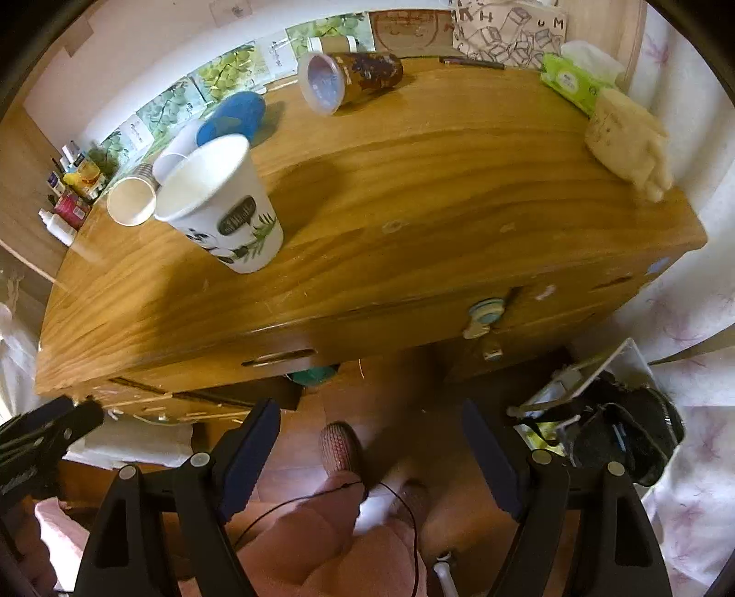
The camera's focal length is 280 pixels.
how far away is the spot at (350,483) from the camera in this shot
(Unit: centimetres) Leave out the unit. 65.1
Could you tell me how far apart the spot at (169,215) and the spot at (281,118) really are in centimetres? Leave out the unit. 25.7
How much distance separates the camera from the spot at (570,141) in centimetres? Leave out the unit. 20.8
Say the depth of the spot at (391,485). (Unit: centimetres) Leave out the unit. 76.6
